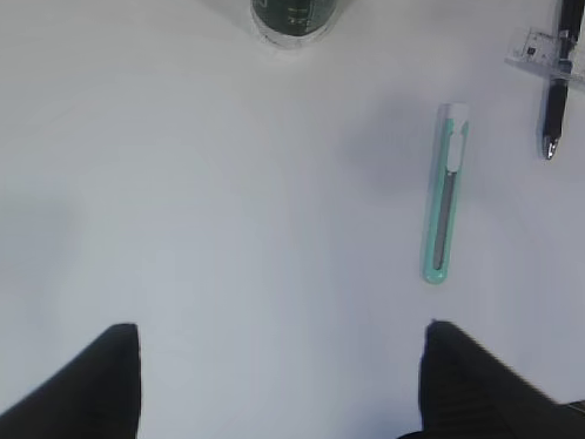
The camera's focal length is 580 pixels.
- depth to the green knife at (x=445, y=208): 406 millimeters.
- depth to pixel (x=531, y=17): 439 millimeters.
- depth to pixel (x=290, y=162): 412 millimeters.
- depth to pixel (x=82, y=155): 405 millimeters.
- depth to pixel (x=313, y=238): 404 millimeters.
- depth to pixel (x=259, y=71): 422 millimeters.
